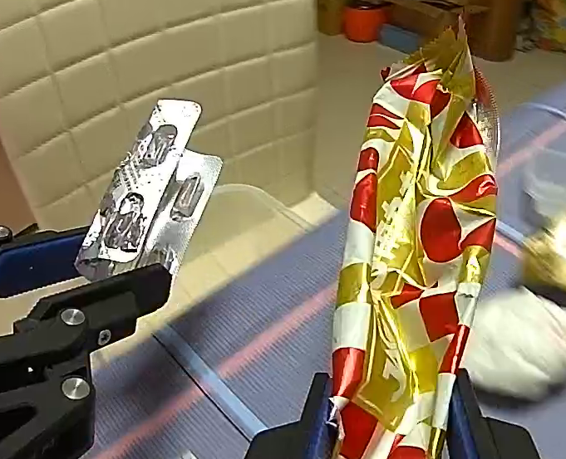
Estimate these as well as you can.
Operator: Of the spot at (x=178, y=6) and the spot at (x=351, y=404), which lies nearer to the camera?
Robot: The spot at (x=351, y=404)
Operator: Check which of the spot at (x=208, y=107) and the spot at (x=504, y=56) is farther from the camera.
Robot: The spot at (x=504, y=56)
Operator: Could you tell me how far apart the spot at (x=205, y=46) and the spot at (x=208, y=107) really are in centimeters? A rough figure will do.
Robot: About 7 cm
Operator: Can you tell if the spot at (x=61, y=370) is closer to the camera than the spot at (x=543, y=188)?
Robot: Yes
Operator: Checking: how far is the spot at (x=205, y=46) from my camera right now in centimeters? A rough figure will do.
Robot: About 54 cm
Operator: Calculate the distance from the spot at (x=543, y=188) to the spot at (x=504, y=56). Measure in centimeters. A rough figure will do.
Robot: About 221 cm
